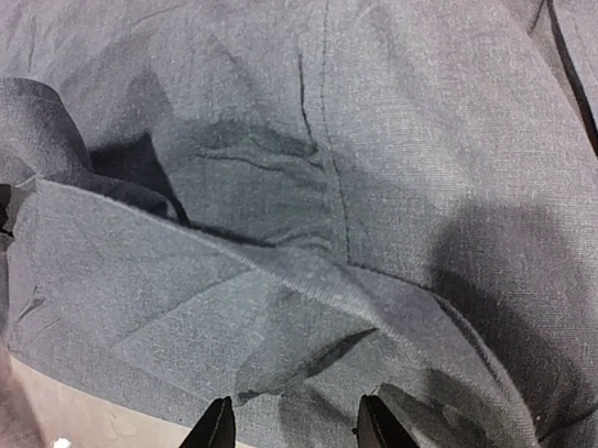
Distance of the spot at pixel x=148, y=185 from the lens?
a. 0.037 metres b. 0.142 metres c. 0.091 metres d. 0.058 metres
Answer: b
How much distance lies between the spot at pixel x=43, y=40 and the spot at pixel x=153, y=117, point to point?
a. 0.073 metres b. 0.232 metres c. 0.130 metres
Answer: c
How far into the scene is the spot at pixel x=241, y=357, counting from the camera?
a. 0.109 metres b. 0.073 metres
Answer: a
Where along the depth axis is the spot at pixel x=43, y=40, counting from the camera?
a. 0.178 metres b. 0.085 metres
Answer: a
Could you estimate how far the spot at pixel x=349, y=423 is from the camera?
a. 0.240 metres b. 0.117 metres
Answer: b
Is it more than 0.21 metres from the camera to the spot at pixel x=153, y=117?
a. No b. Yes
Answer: a
